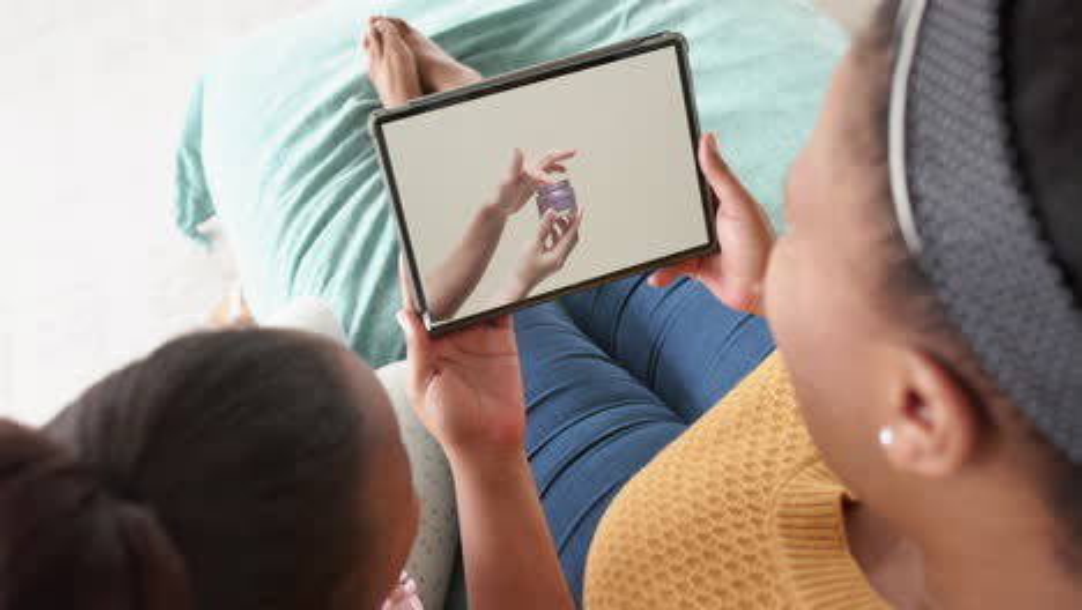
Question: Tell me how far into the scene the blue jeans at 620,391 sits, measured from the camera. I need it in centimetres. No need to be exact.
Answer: 128

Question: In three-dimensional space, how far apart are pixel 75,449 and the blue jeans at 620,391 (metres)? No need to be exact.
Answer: 0.54

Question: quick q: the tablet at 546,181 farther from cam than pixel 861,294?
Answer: Yes.

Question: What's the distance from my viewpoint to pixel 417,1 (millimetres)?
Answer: 1567

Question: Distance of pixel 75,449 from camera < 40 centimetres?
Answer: No.

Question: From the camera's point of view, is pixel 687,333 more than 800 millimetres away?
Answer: Yes.

